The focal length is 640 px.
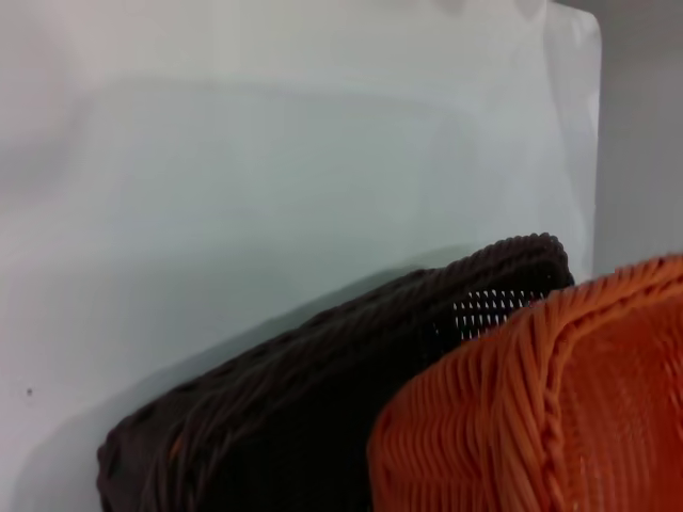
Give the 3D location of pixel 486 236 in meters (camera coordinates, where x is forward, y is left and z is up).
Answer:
(0.494, -0.105, 0.016)

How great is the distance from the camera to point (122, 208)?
277mm

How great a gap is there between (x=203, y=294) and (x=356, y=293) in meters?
0.11

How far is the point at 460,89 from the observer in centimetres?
44.8

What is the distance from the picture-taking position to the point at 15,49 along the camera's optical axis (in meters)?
0.24

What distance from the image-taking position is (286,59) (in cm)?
33.3

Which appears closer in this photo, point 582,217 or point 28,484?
point 28,484

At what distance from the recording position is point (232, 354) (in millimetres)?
328

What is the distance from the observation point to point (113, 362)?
281 mm

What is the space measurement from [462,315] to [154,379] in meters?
0.21

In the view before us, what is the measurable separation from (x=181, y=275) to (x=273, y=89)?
0.348ft

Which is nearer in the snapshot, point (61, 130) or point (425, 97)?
point (61, 130)

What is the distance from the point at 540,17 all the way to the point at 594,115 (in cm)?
13.6

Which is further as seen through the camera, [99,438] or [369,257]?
[369,257]

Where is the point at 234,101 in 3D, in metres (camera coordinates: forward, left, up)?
(0.313, 0.055, 0.075)

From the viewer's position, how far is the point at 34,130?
9.77 inches

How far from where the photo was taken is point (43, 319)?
10.15 inches

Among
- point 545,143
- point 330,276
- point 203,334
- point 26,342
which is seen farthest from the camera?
point 545,143

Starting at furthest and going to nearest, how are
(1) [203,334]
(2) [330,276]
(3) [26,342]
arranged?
(2) [330,276] → (1) [203,334] → (3) [26,342]

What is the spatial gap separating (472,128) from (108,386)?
0.996ft

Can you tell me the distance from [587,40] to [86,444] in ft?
1.71

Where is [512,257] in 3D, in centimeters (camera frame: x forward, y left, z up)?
(34.8, -8.8, 0.0)

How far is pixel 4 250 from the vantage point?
0.24m
